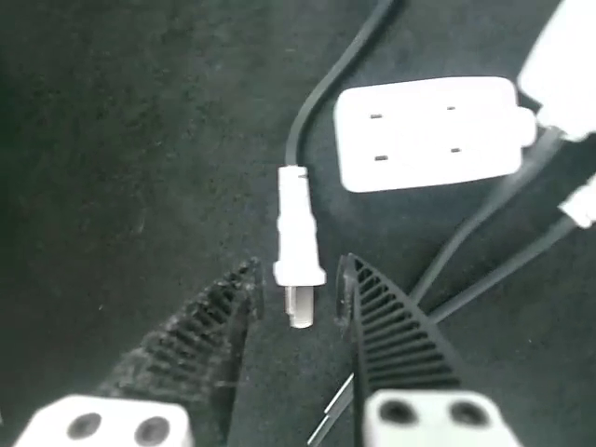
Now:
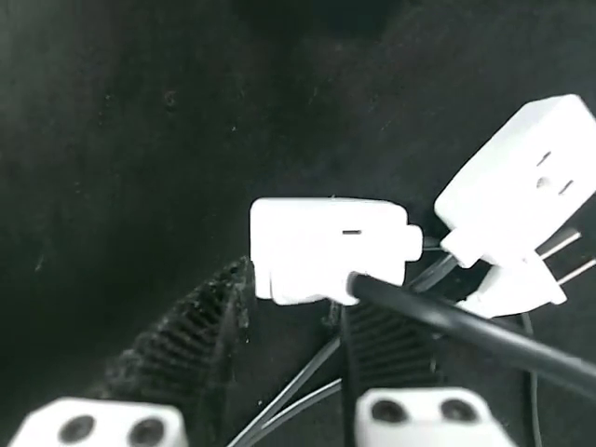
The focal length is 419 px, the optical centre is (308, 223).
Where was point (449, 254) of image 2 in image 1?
[546, 130]
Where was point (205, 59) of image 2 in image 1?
out of view
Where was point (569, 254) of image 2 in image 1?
out of view
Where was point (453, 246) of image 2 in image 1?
[552, 115]
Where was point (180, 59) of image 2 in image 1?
out of view
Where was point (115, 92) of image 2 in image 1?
[176, 45]
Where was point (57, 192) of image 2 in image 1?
[142, 157]
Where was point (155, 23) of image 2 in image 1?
out of view
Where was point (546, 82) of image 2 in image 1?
out of view
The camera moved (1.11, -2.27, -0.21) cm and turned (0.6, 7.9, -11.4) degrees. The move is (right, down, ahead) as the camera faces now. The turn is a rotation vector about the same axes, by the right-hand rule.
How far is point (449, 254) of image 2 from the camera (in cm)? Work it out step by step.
Match in image 1: (546, 130)
Lens distortion: small
With the camera's turn undone = (546, 130) rotated by (-0.6, -7.9, 11.4) degrees = (487, 181)
Disparity in y = 181 − 254 = -73 px
Pixels from centre = 181 − 223 = -42 px
Depth = (focal length × move down − pixels from centre × move ahead) ÷ disparity = (419 × (-2.27) − (-42) × (-0.21)) ÷ (-73) = (-951.13 − 8.82) ÷ (-73) = -959.95 ÷ (-73) = 13.2 cm
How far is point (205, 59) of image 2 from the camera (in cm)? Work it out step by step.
Match in image 1: out of view, so can't triangulate
Depth ≈ 12.3 cm
